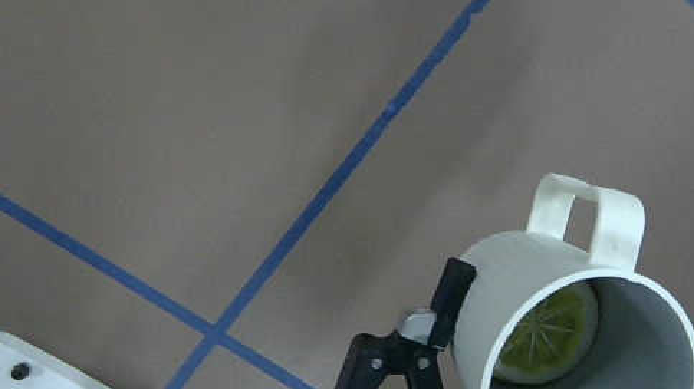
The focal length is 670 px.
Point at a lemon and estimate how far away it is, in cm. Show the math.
Pixel: (555, 333)
Opposite edges: (509, 381), (594, 296)
Size in pixels = √((594 - 509)² + (381 - 296)²) = 120 px
Actual size ≈ 5.5 cm
Depth = focal length · actual size / size in pixels = 670 · 5.5 / 120 = 30.7 cm
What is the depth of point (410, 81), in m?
0.45
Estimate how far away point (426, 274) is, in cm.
48.8
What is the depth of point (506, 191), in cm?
47.8
